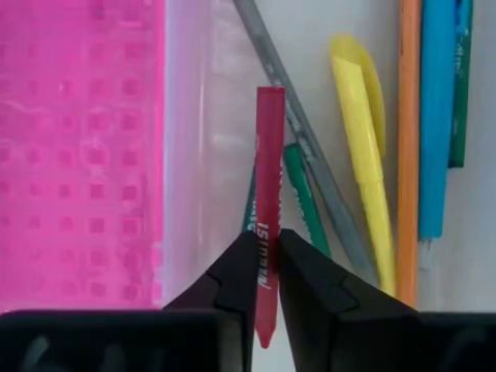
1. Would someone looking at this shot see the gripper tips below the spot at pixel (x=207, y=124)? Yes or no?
Yes.
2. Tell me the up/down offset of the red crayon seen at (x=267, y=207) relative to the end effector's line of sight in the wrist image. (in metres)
In the end effector frame, the vertical misalignment between the approach axis and the red crayon seen at (x=267, y=207) is 0.018 meters up.
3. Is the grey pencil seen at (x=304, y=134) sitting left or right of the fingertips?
Relative to the gripper, the grey pencil seen at (x=304, y=134) is on the right.
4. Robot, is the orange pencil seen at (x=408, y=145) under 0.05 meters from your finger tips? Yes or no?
no
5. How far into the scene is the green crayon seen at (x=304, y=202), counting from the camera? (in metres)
The scene depth at the green crayon seen at (x=304, y=202) is 0.147 meters.
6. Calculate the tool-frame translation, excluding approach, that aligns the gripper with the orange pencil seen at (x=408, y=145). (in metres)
The alignment correction needed for the orange pencil seen at (x=408, y=145) in gripper coordinates is 0.060 meters to the right and 0.025 meters up.
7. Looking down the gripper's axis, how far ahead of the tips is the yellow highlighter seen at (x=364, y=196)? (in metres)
Looking down the gripper's axis, the fingertips are behind the yellow highlighter seen at (x=364, y=196) by 0.037 meters.
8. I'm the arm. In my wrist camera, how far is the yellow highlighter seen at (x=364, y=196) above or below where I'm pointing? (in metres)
The up/down offset of the yellow highlighter seen at (x=364, y=196) from the tool axis, in the gripper frame, is 0.003 meters up.
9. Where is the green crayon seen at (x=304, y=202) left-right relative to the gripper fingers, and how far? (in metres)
Taken left-right from the claw, the green crayon seen at (x=304, y=202) is located 0.018 meters to the right.
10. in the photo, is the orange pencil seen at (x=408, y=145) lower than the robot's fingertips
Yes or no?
No.
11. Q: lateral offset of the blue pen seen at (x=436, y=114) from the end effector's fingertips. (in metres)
Laterally, the blue pen seen at (x=436, y=114) lies away from the gripper tips by 0.070 meters to the right.
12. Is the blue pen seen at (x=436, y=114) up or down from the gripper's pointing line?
To aim directly at the blue pen seen at (x=436, y=114), the end effector must shift, in its own frame, up.
